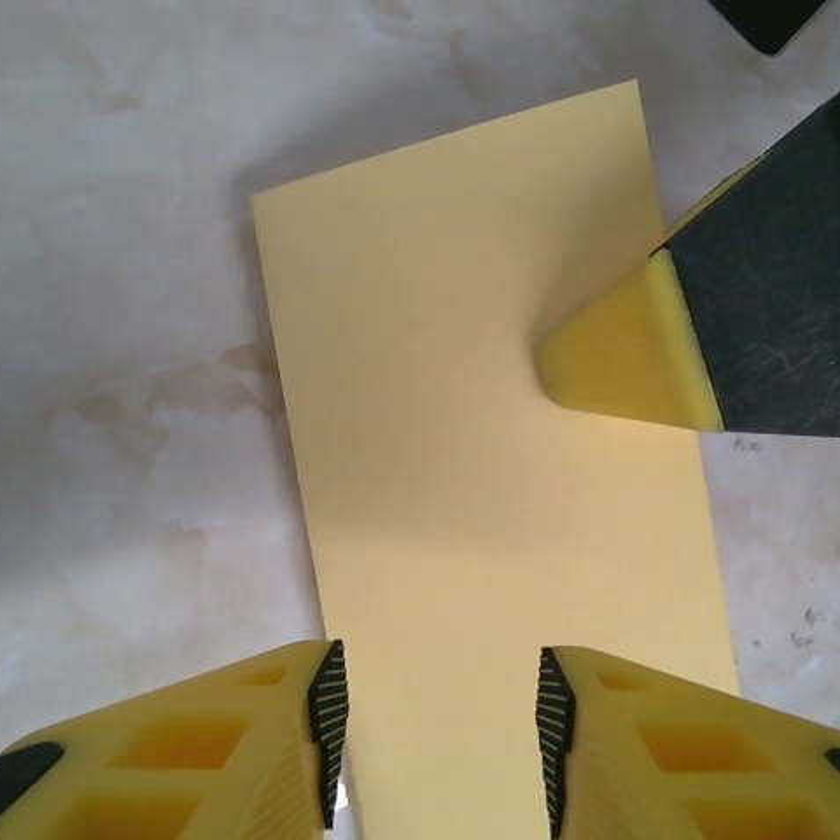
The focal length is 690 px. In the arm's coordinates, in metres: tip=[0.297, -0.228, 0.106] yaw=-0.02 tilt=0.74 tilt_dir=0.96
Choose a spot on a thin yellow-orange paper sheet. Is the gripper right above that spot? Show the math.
Thin yellow-orange paper sheet: pixel (468, 455)
Where the gripper would land: (280, 603)
Error right in the picture ≈ 0.036 m
Error up in the picture ≈ 0.037 m
Picture right, in the arm's axes = (cos(yaw), sin(yaw)) = (cos(-0.02), sin(-0.02)) = (1.000, -0.020)
Picture up, in the arm's axes = (-sin(yaw), cos(yaw)) = (0.020, 1.000)
Move = error right × picture right + error up × picture up = 0.036 × (1.000, -0.020) + 0.037 × (0.020, 1.000) = (0.037, 0.036) m
New position = tip + move = (0.297, -0.228) + (0.037, 0.036) = (0.334, -0.192) m
Length of the move = √(0.037² + 0.036²) = 0.052 m
Lined up (within 0.02 m)? 0.052 ≥ 0.02, so no
